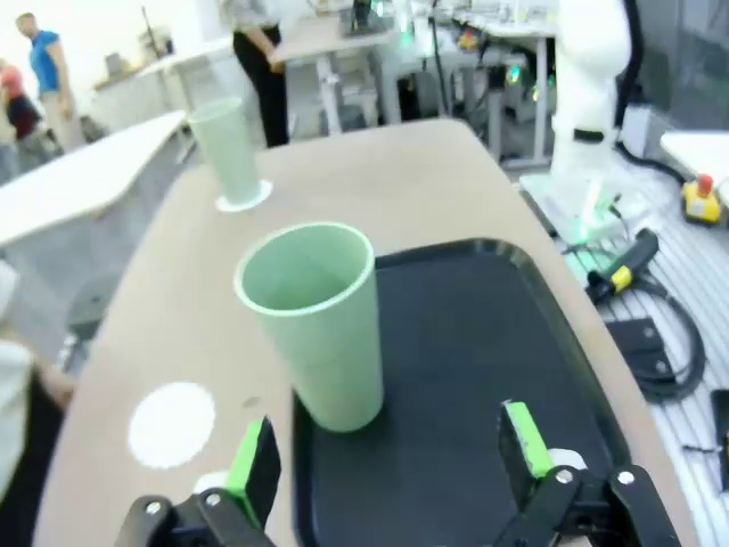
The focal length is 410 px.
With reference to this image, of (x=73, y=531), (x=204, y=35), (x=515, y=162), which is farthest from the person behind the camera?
(x=204, y=35)

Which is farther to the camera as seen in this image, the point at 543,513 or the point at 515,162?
the point at 515,162

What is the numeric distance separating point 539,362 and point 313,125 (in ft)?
10.10

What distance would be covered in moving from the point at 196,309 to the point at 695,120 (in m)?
3.07

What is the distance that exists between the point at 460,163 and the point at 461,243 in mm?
225

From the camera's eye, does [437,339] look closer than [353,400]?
No

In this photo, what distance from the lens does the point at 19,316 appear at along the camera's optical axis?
5.499 feet

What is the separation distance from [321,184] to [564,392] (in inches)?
19.04

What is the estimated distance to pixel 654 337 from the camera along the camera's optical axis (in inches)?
19.23

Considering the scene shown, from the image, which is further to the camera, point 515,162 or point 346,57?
point 346,57

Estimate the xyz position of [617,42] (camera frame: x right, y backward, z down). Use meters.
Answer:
(0.360, -0.440, -0.337)

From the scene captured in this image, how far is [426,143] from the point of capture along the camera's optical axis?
2.348 feet

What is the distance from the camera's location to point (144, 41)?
12.332ft

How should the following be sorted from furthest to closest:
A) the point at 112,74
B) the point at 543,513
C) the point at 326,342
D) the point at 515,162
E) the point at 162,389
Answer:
the point at 112,74 > the point at 515,162 > the point at 162,389 > the point at 326,342 > the point at 543,513

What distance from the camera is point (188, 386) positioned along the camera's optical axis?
0.39m

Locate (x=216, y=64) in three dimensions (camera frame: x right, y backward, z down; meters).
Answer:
(-1.281, -3.135, -1.886)

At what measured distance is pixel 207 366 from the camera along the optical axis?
41.2cm

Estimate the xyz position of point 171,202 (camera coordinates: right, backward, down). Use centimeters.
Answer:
(-36.1, -71.4, -14.7)

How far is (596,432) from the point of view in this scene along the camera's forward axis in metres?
0.29

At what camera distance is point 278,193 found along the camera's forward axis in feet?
2.16

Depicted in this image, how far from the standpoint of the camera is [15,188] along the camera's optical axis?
3.932 ft

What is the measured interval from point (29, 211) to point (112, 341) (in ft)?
2.92

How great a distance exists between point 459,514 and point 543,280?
25.4 cm
